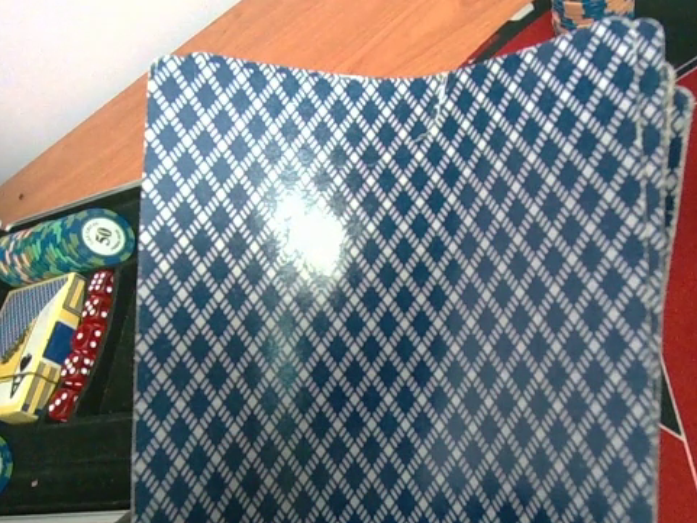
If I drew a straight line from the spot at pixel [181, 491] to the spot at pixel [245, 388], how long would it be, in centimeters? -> approx 1.3 centimeters
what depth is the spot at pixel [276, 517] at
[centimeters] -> Roughly 6.1 centimeters from the viewpoint.
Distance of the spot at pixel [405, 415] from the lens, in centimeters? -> Close to 6.1 centimeters.
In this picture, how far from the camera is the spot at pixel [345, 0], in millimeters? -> It's roughly 432 millimeters from the lens.
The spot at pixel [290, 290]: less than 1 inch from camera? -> no
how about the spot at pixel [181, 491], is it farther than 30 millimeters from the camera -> yes
